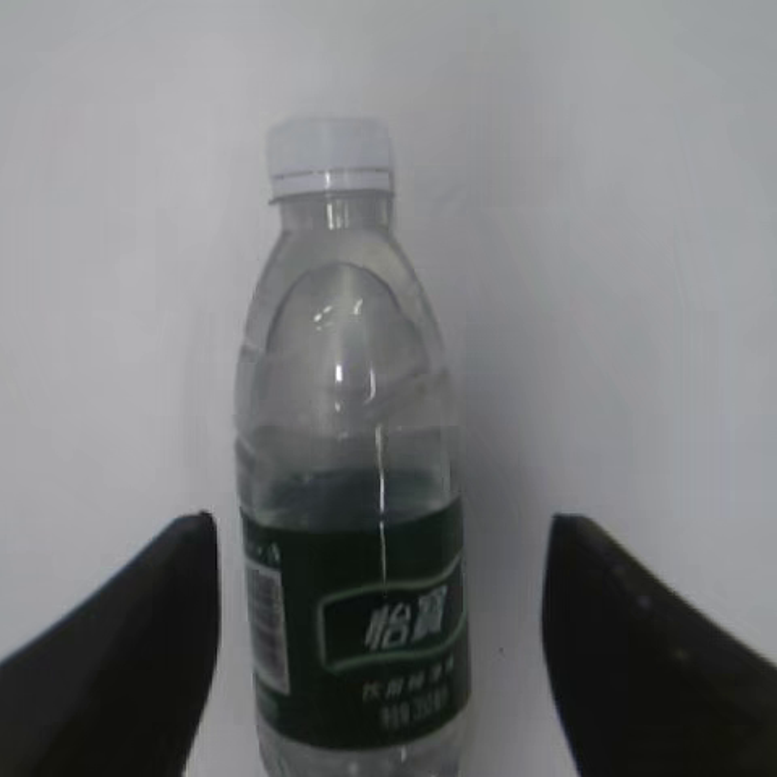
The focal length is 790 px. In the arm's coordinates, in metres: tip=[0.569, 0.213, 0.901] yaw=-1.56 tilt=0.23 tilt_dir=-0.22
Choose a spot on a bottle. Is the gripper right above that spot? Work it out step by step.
Bottle: at (347, 408)
Where the gripper would land: (360, 469)
Error right in the image ≈ -0.004 m
Error up in the image ≈ 0.014 m
Image right, in the arm's axes = (cos(yaw), sin(yaw)) = (cos(-1.56), sin(-1.56)) = (0.011, -1.000)
Image up, in the arm's axes = (-sin(yaw), cos(yaw)) = (1.000, 0.011)
Move = error right * image right + error up * image up = -0.004 * (0.011, -1.000) + 0.014 * (1.000, 0.011) = (0.014, 0.004) m
Target = tip + move = (0.569, 0.213) + (0.014, 0.004) = (0.583, 0.217) m
Length of the move = sqrt(0.014^2 + 0.004^2) = 0.015 m
Lined up (within 0.02 m)? 0.015 < 0.02, so yes
